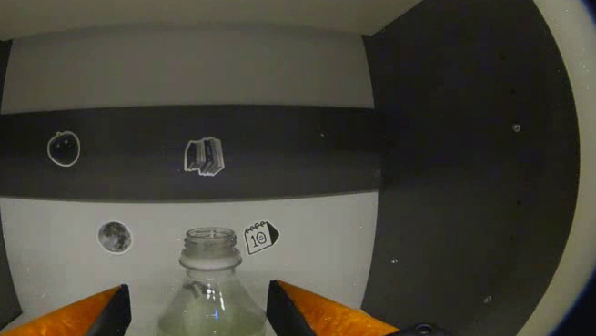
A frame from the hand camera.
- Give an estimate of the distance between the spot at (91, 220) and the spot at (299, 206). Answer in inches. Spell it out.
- nine inches
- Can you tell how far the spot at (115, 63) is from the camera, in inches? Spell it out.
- ten inches
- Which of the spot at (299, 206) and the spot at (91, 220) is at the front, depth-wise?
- the spot at (91, 220)
